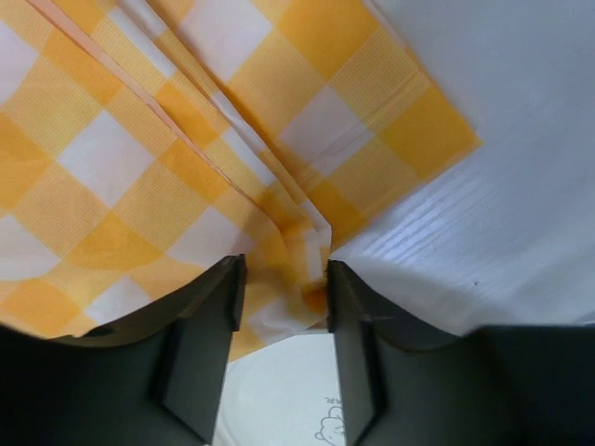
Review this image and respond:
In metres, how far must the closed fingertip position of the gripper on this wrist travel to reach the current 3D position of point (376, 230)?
0.043

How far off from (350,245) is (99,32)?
12.3 cm

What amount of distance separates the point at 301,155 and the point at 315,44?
0.038m

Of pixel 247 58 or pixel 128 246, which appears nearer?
pixel 247 58

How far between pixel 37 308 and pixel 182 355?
4.81 inches

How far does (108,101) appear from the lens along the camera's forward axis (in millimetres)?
130

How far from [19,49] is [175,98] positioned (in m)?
0.055

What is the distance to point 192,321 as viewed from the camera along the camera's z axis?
0.297 ft

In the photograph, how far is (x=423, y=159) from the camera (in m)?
0.135

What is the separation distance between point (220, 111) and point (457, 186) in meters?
0.094

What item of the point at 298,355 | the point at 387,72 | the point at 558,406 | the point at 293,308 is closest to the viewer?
the point at 558,406

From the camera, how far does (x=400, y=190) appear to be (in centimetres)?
14.4

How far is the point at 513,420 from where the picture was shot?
0.094ft

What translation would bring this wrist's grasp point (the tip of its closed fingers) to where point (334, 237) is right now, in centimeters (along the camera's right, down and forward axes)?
(2.2, -1.2, 0.6)

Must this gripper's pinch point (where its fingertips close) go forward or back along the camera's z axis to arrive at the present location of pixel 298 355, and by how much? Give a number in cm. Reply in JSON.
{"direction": "forward", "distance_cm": 5.0}

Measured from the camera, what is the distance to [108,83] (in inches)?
5.04

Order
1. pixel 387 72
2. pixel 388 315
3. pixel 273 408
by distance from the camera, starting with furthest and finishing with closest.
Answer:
1. pixel 273 408
2. pixel 387 72
3. pixel 388 315

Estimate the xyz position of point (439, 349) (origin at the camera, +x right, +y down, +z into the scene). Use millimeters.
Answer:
(16, 14, 41)

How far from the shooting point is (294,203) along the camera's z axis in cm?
13.9

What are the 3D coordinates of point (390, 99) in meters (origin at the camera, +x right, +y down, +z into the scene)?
(0.032, -0.043, 0.123)

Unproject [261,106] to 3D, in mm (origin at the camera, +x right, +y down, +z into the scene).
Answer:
(-13, -42, 128)

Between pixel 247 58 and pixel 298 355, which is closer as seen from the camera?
pixel 247 58

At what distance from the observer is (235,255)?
145 millimetres

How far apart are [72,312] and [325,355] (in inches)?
4.92

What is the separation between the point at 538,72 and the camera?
120 mm

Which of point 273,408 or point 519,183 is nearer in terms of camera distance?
point 519,183

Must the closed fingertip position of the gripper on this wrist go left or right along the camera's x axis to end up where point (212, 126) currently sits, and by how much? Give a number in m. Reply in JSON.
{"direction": "left", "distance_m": 0.024}
